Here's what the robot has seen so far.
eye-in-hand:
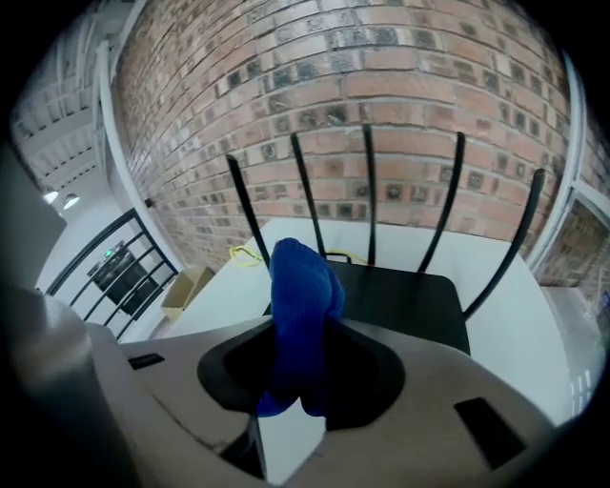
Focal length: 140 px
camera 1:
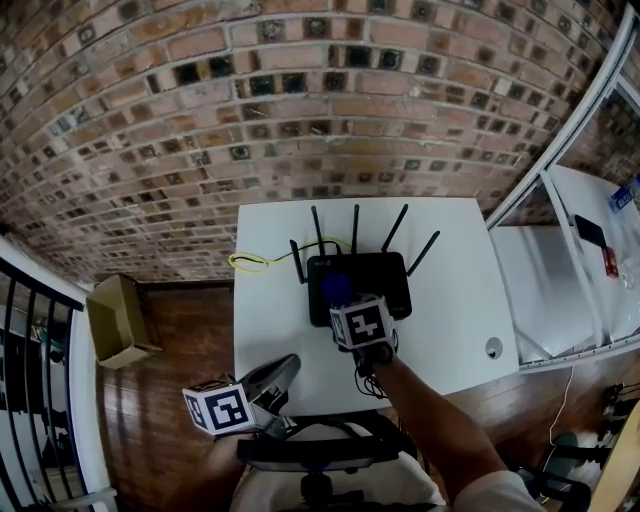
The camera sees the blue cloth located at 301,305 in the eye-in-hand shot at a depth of 8.4 centimeters.
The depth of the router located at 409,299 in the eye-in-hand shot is 15.5 centimeters.
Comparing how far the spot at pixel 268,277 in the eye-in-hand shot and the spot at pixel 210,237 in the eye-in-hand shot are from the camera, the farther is the spot at pixel 210,237 in the eye-in-hand shot.
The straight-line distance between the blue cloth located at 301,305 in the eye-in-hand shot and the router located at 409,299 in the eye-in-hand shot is 15.9 centimeters.
